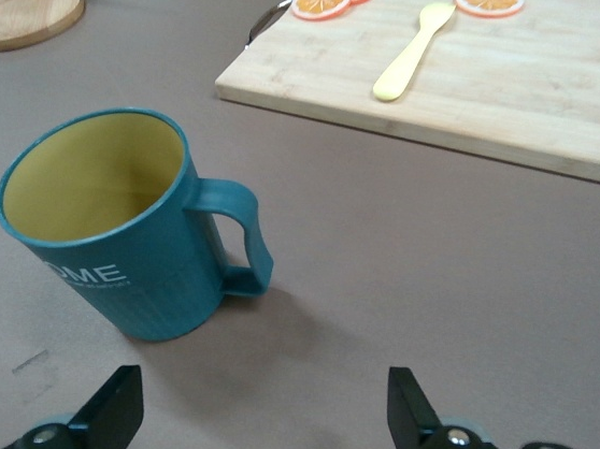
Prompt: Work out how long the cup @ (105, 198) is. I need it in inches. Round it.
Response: approximately 5 in

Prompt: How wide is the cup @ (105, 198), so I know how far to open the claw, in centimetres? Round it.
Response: approximately 8 cm

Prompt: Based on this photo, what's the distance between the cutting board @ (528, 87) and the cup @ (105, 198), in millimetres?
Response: approximately 299 mm

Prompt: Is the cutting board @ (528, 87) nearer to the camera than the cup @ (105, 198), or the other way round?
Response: the cup

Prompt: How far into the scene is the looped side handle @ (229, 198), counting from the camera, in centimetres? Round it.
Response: approximately 18 cm

